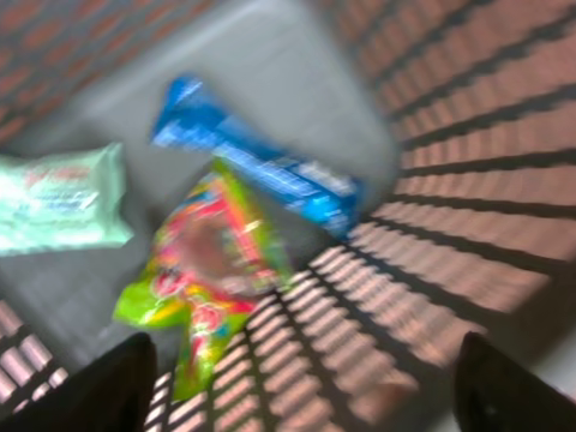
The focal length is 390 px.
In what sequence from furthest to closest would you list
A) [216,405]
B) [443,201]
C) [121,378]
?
[443,201]
[216,405]
[121,378]

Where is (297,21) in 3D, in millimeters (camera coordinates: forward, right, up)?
(361, 9, 181)

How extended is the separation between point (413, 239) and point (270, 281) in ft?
0.41

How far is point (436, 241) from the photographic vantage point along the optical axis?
24.0 cm

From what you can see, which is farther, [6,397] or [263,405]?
[6,397]

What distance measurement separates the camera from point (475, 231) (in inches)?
8.63

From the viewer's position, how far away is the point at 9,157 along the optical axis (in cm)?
32.4

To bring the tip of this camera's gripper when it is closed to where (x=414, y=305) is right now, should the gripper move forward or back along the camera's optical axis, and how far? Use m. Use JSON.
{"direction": "forward", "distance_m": 0.105}

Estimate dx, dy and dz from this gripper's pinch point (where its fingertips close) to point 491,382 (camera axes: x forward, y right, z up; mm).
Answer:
(-26, 35, 4)

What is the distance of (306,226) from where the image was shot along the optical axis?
36.7cm

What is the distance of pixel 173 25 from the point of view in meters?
0.33

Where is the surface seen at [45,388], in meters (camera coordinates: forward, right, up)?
(0.310, -0.191, -0.136)

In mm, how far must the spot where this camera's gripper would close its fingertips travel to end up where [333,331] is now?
139

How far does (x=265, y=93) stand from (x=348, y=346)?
9.66 inches

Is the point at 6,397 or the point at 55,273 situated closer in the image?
the point at 6,397

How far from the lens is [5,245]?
31.3cm

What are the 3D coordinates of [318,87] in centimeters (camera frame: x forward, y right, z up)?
(36.8, 2.9, 12.2)

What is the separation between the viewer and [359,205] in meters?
0.37

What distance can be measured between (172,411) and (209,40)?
303mm

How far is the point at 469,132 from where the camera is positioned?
10.61 inches

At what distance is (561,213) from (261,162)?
230mm

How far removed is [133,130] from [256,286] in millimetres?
174

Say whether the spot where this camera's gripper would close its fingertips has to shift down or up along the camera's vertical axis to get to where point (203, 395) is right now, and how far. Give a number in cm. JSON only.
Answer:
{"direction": "down", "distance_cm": 8.4}

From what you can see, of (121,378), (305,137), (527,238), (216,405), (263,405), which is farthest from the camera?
(305,137)

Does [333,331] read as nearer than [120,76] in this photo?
Yes

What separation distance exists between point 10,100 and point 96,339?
0.671ft

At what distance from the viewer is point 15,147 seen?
33.1cm
